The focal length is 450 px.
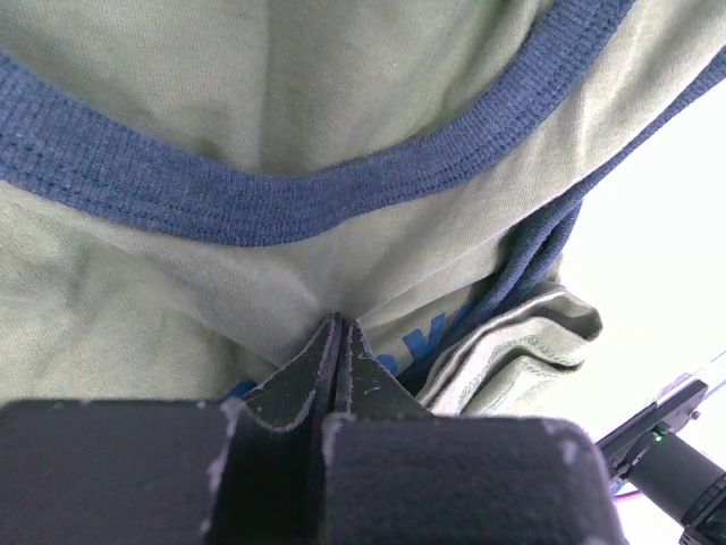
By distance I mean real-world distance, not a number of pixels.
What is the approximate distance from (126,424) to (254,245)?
83 mm

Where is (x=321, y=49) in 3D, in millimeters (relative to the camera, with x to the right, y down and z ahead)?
(-9, -52, 102)

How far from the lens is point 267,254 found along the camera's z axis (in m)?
0.120

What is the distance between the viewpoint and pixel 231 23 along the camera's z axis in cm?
9.2

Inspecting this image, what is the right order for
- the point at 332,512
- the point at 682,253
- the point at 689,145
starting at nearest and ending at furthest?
the point at 332,512, the point at 689,145, the point at 682,253

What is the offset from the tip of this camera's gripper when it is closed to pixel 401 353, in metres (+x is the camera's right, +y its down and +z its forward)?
(0.021, 0.012, 0.019)

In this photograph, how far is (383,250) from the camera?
139 mm

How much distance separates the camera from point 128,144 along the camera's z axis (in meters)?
0.091

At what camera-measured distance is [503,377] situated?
0.191 m

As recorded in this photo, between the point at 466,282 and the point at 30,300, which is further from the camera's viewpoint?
the point at 466,282

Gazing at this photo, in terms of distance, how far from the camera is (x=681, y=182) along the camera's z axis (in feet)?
0.674

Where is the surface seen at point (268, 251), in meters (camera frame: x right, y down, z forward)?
(-0.025, -0.006, 0.119)

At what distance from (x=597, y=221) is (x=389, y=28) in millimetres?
132

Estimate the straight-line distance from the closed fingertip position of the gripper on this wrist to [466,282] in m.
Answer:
0.049

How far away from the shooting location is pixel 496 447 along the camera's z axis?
0.104 feet

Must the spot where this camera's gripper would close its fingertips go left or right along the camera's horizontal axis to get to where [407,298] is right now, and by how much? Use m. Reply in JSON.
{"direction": "right", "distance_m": 0.022}

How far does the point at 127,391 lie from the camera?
12.1 centimetres

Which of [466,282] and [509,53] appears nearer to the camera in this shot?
[509,53]

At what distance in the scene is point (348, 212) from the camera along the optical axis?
123mm

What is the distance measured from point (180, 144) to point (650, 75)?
13.4 centimetres

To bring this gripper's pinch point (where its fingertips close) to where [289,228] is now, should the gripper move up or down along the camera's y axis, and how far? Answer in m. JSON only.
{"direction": "up", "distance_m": 0.030}

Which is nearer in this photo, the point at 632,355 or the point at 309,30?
the point at 309,30

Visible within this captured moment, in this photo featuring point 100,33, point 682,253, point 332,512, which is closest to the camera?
point 332,512

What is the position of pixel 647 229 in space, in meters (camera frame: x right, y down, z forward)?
(0.140, -0.022, 0.215)

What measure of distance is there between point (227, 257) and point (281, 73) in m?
0.046

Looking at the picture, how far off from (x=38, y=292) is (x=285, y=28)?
8.0cm

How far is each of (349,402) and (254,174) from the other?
6.0 centimetres
